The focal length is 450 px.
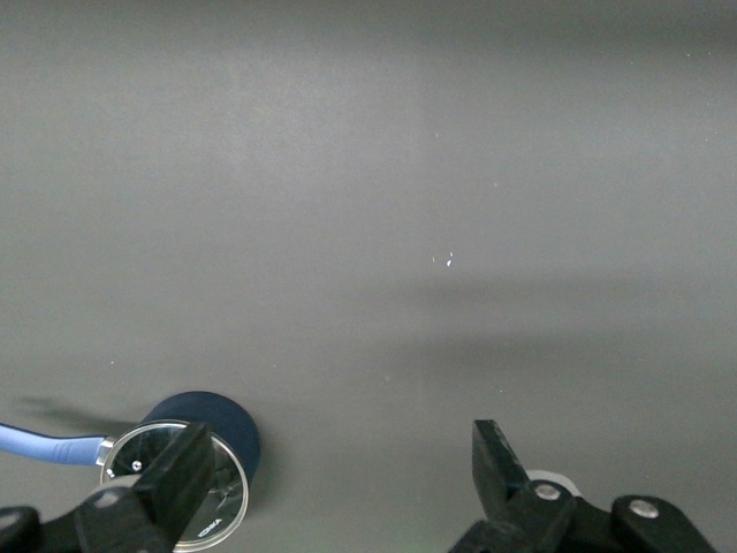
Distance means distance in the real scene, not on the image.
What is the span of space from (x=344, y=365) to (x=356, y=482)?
0.560 ft

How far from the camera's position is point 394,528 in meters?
0.62

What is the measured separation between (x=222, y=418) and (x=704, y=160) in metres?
0.64

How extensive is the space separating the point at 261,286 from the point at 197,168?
15.5 centimetres

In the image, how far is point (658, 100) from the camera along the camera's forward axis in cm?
49.2

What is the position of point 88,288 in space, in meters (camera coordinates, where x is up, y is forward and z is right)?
(-0.009, 0.546, -0.350)

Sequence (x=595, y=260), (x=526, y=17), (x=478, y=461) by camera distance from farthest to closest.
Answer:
(x=595, y=260)
(x=526, y=17)
(x=478, y=461)

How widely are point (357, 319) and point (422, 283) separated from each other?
0.09 meters

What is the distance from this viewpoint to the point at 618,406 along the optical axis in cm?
57.6

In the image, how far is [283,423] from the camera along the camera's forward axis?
585mm

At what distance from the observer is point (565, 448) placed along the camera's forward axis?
1.935ft

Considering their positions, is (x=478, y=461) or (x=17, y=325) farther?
(x=17, y=325)

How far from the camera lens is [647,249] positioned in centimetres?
53.0

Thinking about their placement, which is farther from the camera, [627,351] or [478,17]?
[627,351]

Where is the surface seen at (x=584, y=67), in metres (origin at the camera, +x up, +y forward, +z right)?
(0.234, 0.485, 0.233)

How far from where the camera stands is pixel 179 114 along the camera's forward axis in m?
0.50

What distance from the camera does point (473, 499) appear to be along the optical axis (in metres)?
0.61

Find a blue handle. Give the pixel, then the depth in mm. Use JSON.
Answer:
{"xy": [46, 442], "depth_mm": 501}
